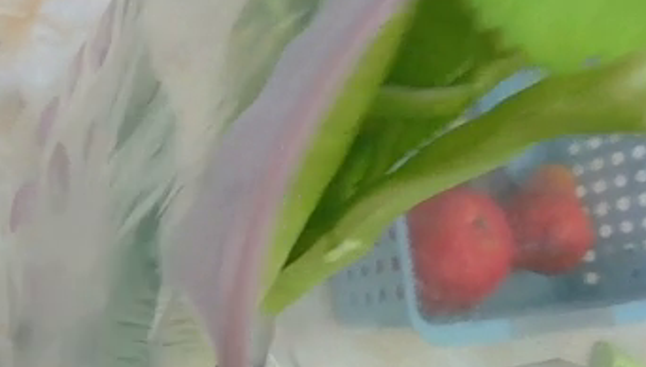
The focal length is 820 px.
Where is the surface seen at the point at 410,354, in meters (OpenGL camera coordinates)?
(0.054, -0.107, -0.507)

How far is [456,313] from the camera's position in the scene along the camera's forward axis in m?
0.44

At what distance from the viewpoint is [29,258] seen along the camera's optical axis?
15.58 inches

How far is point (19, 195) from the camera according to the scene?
0.41m

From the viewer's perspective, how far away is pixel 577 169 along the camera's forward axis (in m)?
0.57

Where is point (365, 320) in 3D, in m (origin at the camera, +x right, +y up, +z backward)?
(0.025, -0.083, -0.493)

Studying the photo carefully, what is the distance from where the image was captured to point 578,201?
0.55 m

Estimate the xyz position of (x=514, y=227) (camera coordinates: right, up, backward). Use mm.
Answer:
(111, -27, -490)

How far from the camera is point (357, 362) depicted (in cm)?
48.6

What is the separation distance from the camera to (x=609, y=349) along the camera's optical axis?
0.59m

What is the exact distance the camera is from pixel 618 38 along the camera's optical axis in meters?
0.13

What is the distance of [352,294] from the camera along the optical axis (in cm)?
46.9
